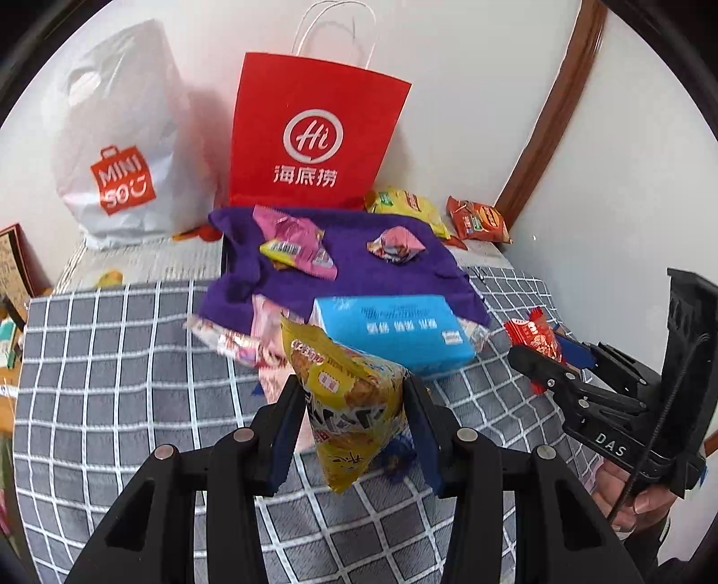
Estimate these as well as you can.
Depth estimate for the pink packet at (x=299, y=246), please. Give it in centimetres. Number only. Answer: 31.5
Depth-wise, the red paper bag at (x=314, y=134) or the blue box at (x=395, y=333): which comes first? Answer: blue box
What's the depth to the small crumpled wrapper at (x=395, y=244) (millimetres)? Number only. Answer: 383
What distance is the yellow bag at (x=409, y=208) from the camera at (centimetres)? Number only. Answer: 50.5
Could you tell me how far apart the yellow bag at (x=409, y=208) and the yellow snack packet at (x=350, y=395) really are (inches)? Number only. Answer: 19.1
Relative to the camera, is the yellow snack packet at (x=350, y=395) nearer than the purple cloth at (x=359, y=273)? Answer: yes
